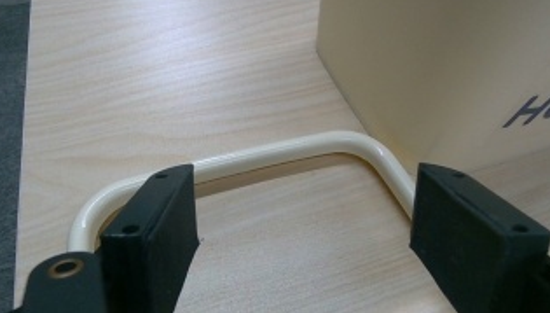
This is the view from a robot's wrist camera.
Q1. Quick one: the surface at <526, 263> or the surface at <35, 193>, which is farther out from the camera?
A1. The surface at <35, 193>.

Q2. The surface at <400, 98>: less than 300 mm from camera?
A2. Yes.

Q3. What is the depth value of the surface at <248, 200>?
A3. 191 mm.

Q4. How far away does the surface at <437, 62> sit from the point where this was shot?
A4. 156 mm.

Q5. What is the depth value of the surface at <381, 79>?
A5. 196 mm.

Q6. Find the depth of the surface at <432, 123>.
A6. 175 mm.

